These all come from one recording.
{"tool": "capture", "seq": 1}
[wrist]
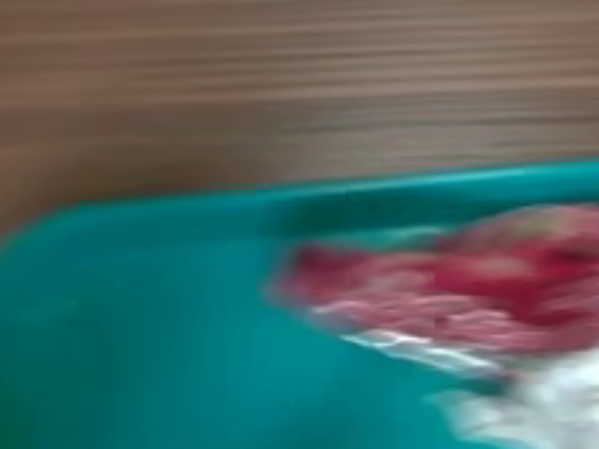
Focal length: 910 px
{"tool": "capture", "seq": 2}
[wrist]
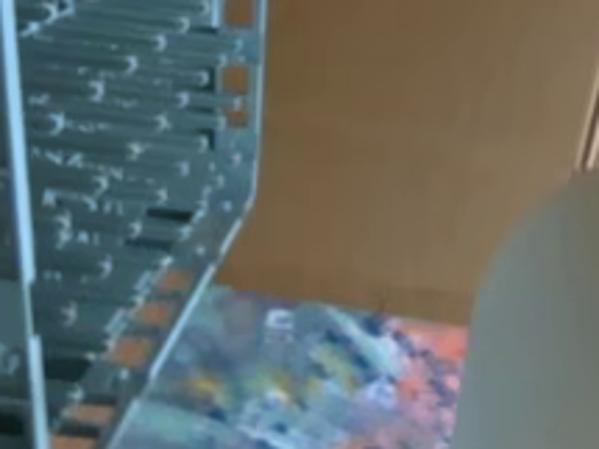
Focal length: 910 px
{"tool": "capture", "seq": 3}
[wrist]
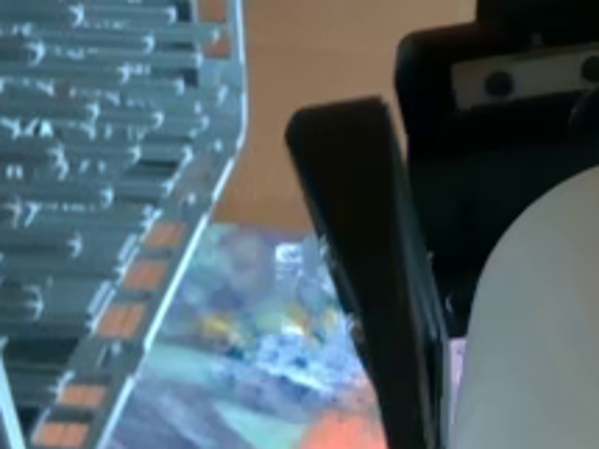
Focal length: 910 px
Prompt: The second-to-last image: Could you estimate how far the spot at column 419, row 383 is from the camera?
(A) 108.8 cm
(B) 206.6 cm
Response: A

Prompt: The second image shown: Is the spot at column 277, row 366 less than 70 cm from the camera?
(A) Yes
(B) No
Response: B

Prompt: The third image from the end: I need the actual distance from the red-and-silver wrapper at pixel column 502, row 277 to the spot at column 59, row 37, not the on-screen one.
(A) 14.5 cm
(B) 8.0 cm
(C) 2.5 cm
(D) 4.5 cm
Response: A

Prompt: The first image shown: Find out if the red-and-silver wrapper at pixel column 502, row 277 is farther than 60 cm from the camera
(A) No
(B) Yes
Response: A

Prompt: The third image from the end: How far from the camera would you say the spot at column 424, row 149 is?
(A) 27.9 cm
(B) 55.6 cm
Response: A

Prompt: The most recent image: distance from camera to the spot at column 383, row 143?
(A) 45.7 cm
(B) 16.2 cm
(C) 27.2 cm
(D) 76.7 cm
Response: B

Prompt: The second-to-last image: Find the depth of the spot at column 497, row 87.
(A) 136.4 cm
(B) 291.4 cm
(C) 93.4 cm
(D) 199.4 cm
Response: C

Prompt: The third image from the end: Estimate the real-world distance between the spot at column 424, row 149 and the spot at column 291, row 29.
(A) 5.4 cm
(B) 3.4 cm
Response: A

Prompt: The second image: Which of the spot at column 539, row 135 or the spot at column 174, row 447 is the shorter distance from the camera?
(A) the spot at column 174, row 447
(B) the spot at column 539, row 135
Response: B

